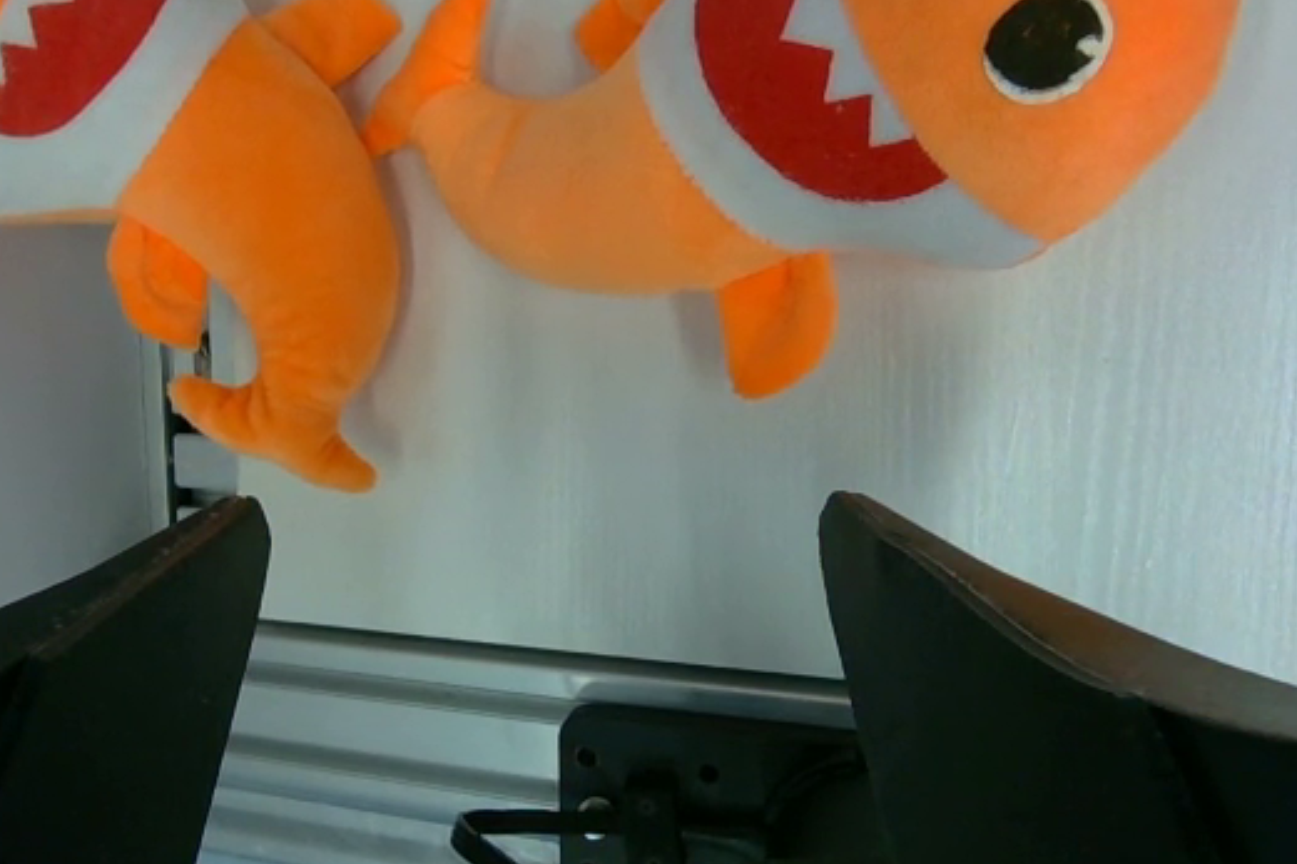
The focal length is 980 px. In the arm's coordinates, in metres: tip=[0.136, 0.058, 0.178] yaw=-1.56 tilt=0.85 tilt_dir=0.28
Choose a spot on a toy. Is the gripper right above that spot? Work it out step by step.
Toy: at (63, 56)
Spot straight below the gripper: (705, 423)
Error right in the picture: about -0.164 m
Error up in the picture: about 0.108 m
Picture right, in the arm's axes = (cos(yaw), sin(yaw)) = (cos(-1.56), sin(-1.56)) = (0.011, -1.000)
Picture up, in the arm's axes = (-sin(yaw), cos(yaw)) = (1.000, 0.011)
Move = error right * picture right + error up * picture up = -0.164 * (0.011, -1.000) + 0.108 * (1.000, 0.011) = (0.106, 0.165) m
Goal = tip + move = (0.136, 0.058) + (0.106, 0.165) = (0.242, 0.223) m
Distance to move = sqrt(0.106^2 + 0.165^2) = 0.196 m
Lined up (within 0.02 m)? 0.196 >= 0.02, so no
